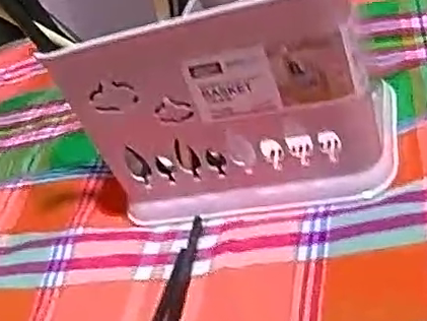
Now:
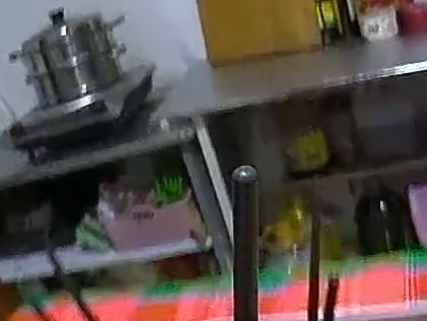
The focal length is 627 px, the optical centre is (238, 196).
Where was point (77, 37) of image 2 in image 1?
out of view
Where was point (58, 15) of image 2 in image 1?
out of view
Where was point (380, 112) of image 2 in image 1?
out of view
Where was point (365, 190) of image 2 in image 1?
out of view
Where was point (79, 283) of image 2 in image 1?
hidden
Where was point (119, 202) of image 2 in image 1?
out of view
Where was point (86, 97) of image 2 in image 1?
out of view
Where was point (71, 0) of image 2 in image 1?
out of view
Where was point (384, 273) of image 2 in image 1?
out of view
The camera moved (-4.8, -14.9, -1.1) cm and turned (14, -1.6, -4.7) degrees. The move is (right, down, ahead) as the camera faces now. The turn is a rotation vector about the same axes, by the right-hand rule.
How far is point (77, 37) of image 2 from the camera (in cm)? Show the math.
Same point in image 1: out of view, so can't triangulate
Estimated depth ≈ 142.0 cm
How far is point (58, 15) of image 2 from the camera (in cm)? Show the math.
Same point in image 1: out of view, so can't triangulate
Estimated depth ≈ 143.8 cm
